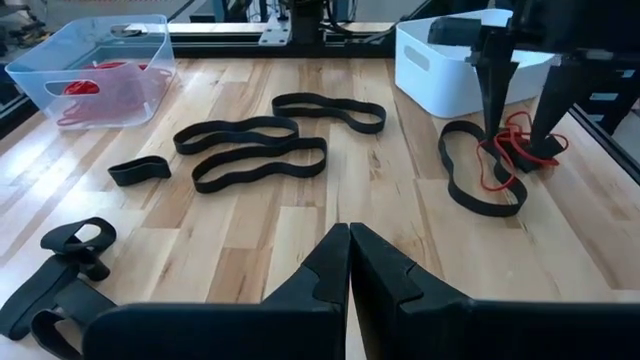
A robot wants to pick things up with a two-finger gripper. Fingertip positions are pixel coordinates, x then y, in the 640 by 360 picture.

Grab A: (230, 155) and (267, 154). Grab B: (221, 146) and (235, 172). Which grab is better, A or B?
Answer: B

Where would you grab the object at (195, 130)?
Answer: [[245, 144], [252, 166]]

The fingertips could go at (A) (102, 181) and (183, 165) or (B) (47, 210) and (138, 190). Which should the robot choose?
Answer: A

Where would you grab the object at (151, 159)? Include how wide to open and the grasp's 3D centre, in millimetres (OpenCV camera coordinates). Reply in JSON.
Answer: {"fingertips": [[107, 194], [171, 157]], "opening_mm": 73, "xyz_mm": [-191, -8, 339]}

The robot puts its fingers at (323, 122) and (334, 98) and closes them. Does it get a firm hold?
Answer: Yes

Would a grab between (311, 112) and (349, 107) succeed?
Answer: No

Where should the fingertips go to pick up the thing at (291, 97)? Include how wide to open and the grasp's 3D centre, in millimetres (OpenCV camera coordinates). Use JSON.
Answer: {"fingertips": [[298, 124], [325, 94]], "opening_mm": 80, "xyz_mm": [-13, -98, 432]}

